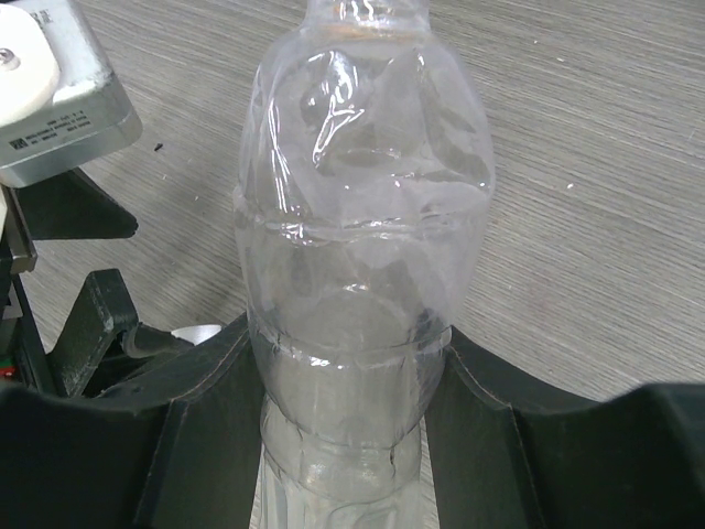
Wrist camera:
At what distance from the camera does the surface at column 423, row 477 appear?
Roughly 23.2 centimeters
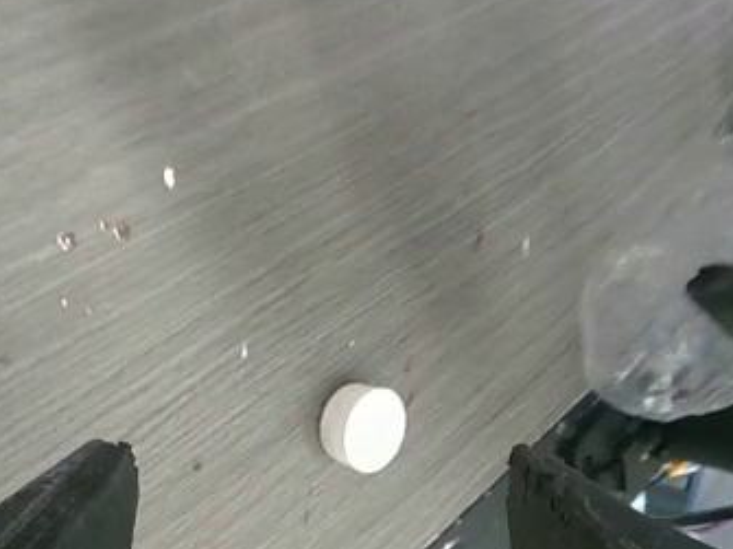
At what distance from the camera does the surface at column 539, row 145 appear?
Roughly 38.5 centimeters
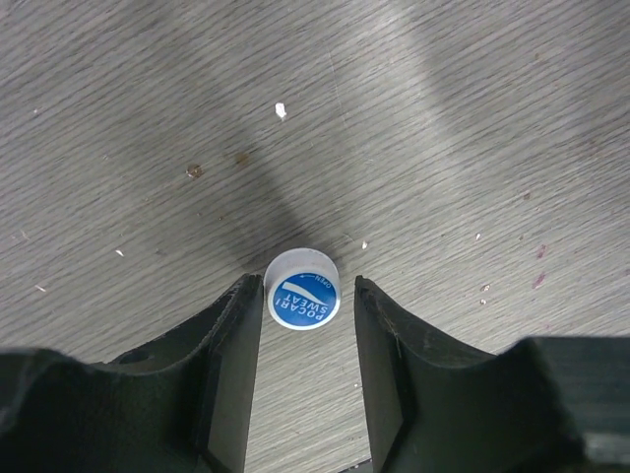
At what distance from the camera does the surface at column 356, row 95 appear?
Roughly 13.2 centimeters
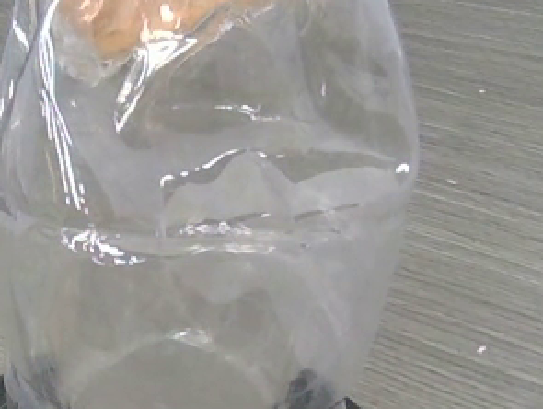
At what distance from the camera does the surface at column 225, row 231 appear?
Roughly 9.7 centimeters
